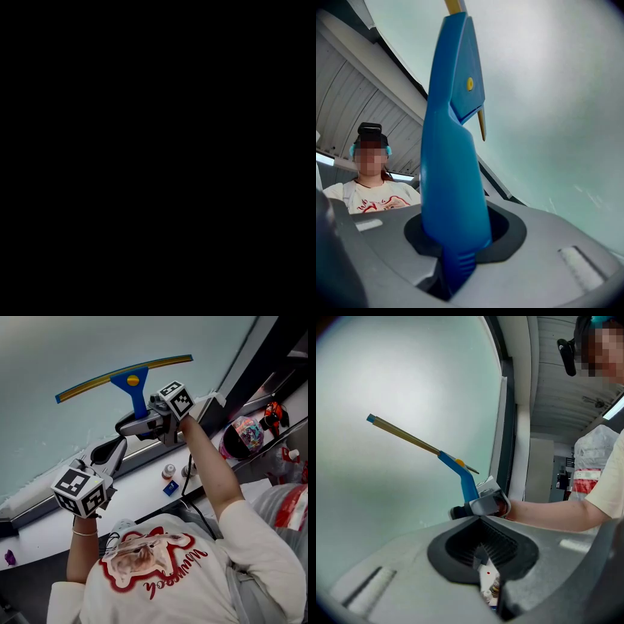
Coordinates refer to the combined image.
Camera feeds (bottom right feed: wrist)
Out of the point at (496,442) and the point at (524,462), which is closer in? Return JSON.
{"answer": "point at (496,442)"}
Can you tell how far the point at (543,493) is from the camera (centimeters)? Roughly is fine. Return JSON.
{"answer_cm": 110}
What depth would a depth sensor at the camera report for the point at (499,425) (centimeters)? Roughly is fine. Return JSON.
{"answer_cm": 58}
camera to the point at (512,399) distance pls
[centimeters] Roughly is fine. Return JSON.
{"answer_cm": 59}
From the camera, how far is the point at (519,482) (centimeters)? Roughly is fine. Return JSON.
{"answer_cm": 128}
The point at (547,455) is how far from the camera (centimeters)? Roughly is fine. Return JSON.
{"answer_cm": 110}
